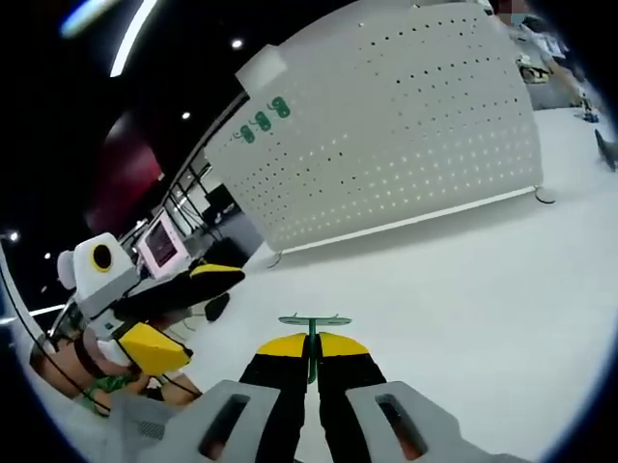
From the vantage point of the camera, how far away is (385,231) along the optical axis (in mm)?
405

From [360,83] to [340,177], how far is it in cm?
18.6

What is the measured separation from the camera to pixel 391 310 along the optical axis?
0.25 meters

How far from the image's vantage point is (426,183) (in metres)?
0.32

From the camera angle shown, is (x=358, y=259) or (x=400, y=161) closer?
(x=400, y=161)

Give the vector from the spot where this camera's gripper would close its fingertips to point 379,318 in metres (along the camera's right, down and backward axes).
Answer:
(0.079, 0.052, -0.120)

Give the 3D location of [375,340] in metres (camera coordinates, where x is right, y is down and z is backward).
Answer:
(0.078, 0.127, -0.222)

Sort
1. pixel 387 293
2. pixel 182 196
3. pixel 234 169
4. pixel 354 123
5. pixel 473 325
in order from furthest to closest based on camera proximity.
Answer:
pixel 182 196 > pixel 234 169 > pixel 354 123 > pixel 387 293 > pixel 473 325

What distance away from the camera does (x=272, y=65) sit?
191.8cm

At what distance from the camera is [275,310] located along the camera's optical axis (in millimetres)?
385

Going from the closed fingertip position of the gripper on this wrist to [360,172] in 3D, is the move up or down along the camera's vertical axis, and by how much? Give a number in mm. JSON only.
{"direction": "up", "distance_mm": 178}

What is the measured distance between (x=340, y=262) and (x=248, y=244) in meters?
2.28

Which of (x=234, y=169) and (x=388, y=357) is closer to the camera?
(x=388, y=357)

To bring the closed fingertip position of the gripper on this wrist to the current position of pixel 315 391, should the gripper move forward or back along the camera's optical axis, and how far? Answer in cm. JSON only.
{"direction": "forward", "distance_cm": 7.2}

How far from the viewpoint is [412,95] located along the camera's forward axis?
0.23 m

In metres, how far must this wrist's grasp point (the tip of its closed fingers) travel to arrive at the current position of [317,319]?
0.01

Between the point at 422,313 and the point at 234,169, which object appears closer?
the point at 422,313

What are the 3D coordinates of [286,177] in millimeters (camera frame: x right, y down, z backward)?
(-56, -133, -423)

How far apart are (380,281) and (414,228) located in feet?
0.45

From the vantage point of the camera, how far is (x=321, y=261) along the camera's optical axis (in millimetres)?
446

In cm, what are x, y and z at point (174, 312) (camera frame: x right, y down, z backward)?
(-12.4, 6.6, -14.5)

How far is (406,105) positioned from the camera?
24.8 cm

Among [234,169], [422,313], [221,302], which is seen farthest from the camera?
[221,302]

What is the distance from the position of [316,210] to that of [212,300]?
37.9 centimetres

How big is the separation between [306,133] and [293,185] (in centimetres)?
12.2

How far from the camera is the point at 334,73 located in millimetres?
254

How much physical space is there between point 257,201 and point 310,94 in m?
0.29
